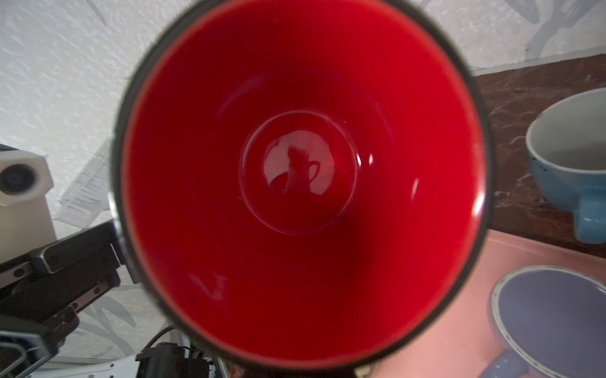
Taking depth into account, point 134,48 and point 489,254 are 81 cm apart.
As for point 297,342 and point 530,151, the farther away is point 530,151.
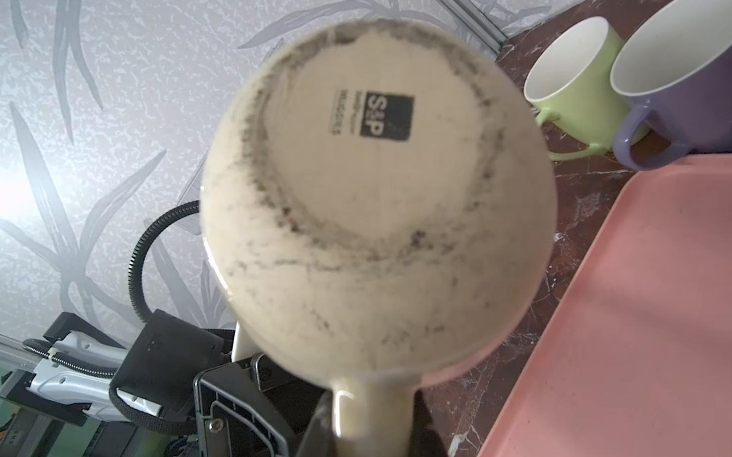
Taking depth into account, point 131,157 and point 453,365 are 76 cm apart.
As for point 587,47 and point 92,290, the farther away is point 92,290.
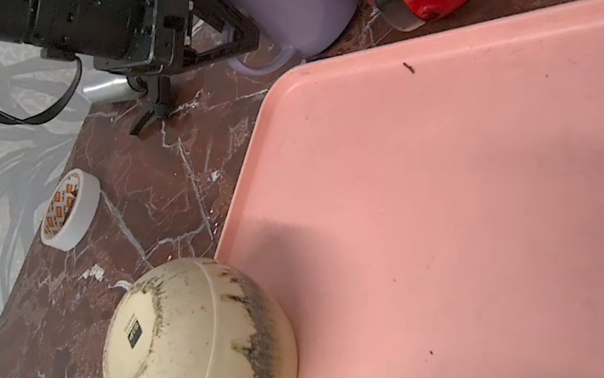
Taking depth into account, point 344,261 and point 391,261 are 3 cm apart.
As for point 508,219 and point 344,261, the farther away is point 344,261.
